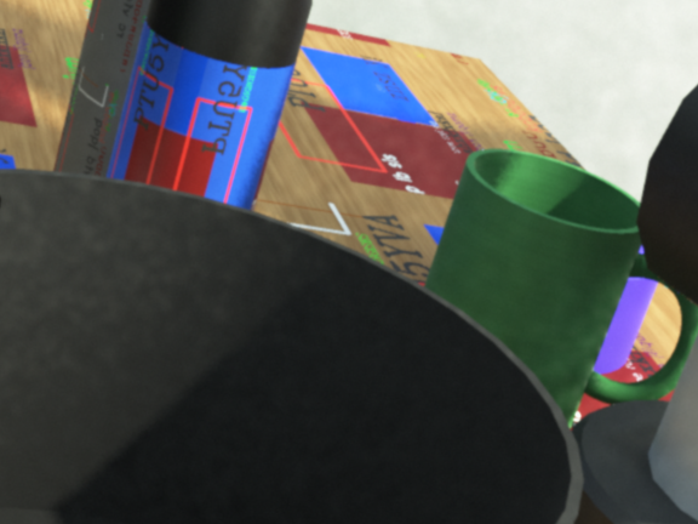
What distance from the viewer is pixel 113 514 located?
513 millimetres

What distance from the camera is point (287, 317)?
483 mm

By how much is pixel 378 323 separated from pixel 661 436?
0.159 metres

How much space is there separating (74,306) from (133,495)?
0.223ft

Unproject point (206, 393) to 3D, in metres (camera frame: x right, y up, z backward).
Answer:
(-0.043, -0.040, -0.496)

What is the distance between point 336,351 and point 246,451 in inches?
1.83

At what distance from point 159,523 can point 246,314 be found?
0.254 ft

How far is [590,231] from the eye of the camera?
2.007 feet

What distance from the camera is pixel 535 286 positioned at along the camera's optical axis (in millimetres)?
620

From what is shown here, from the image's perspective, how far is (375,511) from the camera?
479mm

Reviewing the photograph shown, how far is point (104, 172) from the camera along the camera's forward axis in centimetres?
68.7

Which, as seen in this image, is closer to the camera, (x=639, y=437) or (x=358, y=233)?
(x=639, y=437)

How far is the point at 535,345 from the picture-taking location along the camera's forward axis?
0.630 m

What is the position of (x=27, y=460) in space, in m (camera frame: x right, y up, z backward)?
(-0.098, -0.060, -0.498)

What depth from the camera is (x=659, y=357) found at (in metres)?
0.773
